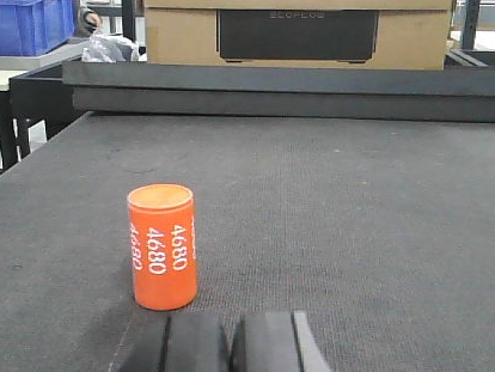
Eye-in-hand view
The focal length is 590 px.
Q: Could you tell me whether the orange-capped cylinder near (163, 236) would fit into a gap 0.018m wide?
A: no
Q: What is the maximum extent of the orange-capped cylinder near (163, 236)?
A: 0.089m
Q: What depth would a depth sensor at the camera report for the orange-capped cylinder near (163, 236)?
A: 0.400m
